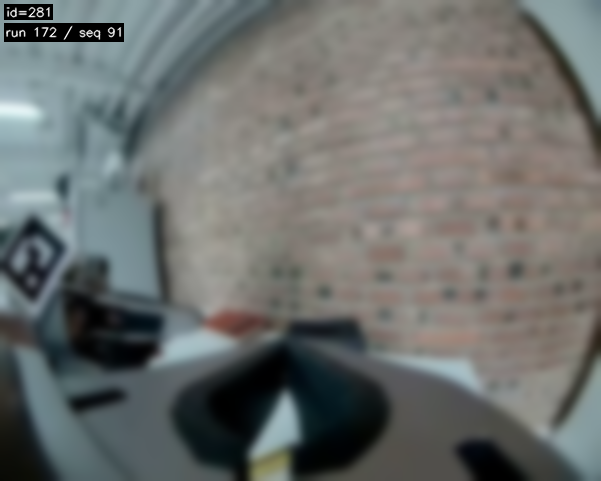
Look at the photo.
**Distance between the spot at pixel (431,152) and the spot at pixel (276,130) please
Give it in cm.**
49.4 centimeters

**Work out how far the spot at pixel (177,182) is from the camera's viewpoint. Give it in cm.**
92.6 centimeters

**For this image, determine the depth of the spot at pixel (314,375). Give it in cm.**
7.5 centimeters

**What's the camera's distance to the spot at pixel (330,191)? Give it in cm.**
51.3 centimeters

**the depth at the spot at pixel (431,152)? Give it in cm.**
38.0 centimeters

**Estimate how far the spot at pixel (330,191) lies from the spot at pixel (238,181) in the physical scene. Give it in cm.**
38.6 centimeters

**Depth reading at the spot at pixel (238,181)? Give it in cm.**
68.1 centimeters

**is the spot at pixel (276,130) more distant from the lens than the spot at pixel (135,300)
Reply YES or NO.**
YES

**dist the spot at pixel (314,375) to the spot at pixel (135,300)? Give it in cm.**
15.3 centimeters

